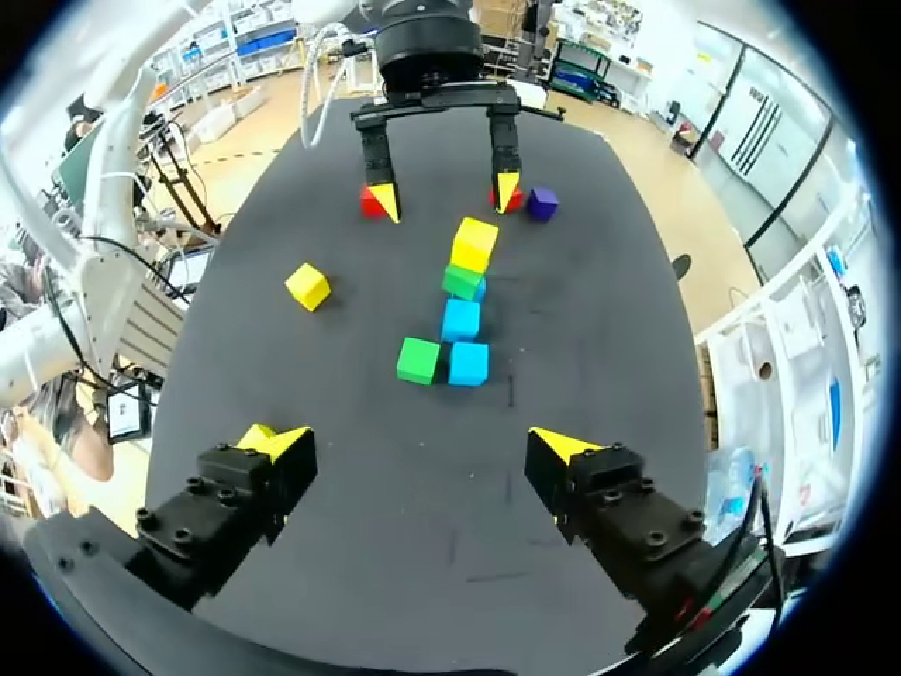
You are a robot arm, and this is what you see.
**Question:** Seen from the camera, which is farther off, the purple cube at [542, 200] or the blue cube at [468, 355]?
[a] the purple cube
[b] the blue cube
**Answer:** [a]

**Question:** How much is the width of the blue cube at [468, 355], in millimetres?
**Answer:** 31 mm

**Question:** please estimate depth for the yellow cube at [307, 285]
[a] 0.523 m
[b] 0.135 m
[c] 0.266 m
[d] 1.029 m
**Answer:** [c]

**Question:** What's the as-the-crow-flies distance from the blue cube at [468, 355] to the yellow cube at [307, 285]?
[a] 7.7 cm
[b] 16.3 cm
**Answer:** [b]

